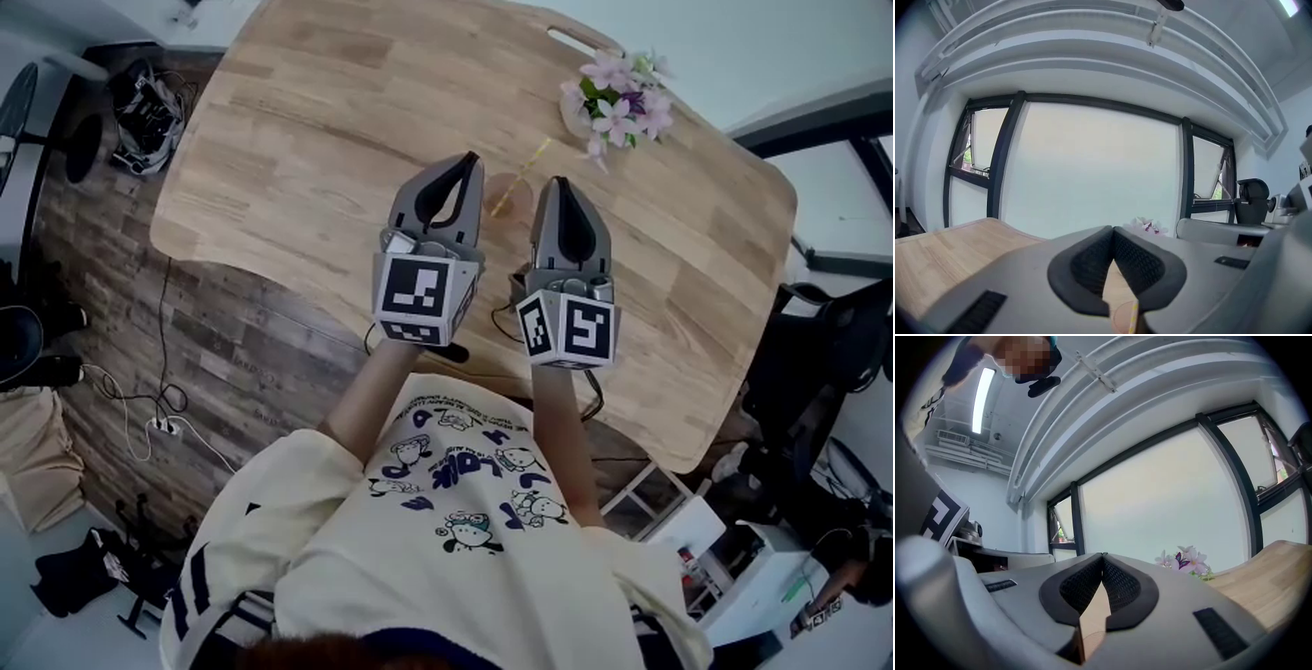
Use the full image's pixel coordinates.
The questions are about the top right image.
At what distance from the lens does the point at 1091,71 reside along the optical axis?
2.167 feet

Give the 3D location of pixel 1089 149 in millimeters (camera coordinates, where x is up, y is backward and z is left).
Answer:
(144, -916, 111)

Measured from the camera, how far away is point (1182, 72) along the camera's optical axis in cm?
67.2

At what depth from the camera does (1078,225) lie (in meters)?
0.82

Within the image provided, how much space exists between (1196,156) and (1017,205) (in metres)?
1.82

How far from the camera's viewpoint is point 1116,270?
306 mm

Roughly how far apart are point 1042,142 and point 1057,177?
0.33 metres

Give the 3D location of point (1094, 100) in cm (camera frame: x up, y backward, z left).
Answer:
(58.8, -93.3, 8.6)

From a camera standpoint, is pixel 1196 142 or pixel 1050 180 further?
pixel 1196 142

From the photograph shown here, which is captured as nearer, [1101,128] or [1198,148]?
[1101,128]

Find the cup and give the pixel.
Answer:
[1118,324]

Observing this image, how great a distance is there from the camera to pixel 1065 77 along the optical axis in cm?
72.8

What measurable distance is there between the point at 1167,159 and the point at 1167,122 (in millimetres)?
391

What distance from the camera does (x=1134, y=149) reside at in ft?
3.10

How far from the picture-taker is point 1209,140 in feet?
3.40

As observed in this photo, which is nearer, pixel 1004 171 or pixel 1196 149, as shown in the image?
pixel 1004 171

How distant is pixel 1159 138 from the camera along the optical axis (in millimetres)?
983

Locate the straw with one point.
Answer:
(1132, 320)

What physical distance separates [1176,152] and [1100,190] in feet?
2.67
